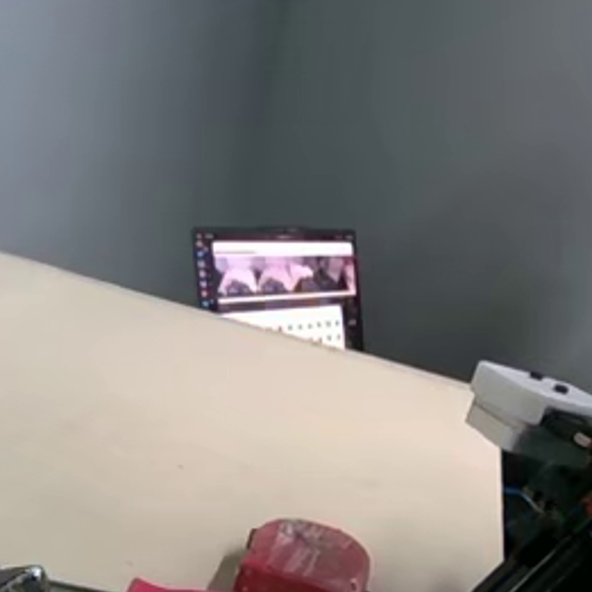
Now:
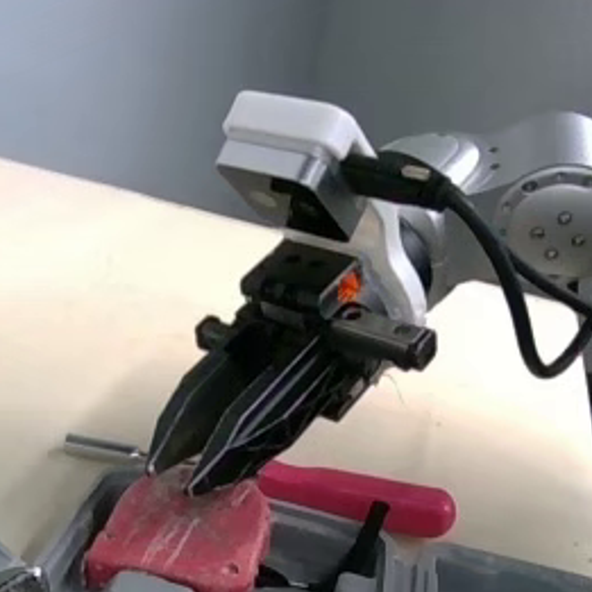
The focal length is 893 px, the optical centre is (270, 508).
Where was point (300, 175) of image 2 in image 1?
moved
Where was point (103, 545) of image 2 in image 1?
out of view
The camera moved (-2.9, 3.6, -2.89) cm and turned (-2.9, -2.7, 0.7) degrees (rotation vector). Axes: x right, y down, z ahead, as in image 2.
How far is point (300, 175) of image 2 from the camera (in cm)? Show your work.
Match in image 1: it moved, so can't triangulate
Depth ~ 26.7 cm
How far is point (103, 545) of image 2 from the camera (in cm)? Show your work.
Match in image 1: out of view, so can't triangulate
Depth ~ 30.3 cm
